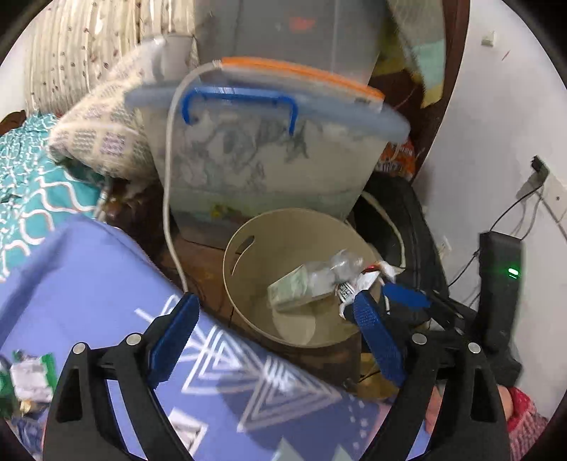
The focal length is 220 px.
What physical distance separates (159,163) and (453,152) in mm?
1045

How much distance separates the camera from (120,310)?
0.192m

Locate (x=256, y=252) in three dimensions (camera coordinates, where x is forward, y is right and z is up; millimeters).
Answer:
(352, -35, -23)

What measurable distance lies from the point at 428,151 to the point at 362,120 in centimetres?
93.7

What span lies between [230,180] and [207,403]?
12.45 inches

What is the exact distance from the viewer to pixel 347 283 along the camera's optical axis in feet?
0.914

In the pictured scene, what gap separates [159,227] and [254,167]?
0.306 m

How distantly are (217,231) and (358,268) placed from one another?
31.0cm

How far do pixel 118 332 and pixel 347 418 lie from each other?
0.805 ft

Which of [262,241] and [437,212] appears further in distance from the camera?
[437,212]

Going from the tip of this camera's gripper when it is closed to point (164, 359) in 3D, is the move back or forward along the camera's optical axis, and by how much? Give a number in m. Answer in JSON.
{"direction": "back", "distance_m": 0.064}

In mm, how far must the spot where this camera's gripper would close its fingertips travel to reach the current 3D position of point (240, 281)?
207

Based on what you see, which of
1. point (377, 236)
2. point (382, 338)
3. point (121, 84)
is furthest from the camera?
point (377, 236)

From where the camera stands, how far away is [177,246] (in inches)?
20.97

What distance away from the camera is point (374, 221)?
647mm

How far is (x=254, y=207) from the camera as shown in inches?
15.21

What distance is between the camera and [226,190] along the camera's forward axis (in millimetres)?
367

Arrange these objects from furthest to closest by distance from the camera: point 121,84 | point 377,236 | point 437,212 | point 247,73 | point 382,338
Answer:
point 437,212, point 377,236, point 121,84, point 247,73, point 382,338

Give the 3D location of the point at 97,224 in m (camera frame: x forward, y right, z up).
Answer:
(0.273, -0.304, 0.024)

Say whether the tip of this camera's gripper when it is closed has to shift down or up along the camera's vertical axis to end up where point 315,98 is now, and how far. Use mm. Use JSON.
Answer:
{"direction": "up", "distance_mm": 197}

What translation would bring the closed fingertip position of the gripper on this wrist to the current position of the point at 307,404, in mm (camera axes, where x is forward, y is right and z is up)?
(16, 26, -108)

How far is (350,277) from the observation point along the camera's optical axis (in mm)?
278

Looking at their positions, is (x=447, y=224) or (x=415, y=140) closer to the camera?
(x=447, y=224)

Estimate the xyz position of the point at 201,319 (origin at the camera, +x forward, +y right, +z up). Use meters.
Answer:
(0.196, -0.076, -0.081)

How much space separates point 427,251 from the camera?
0.593m

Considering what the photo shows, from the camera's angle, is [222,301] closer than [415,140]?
Yes

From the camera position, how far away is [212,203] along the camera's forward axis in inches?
15.73
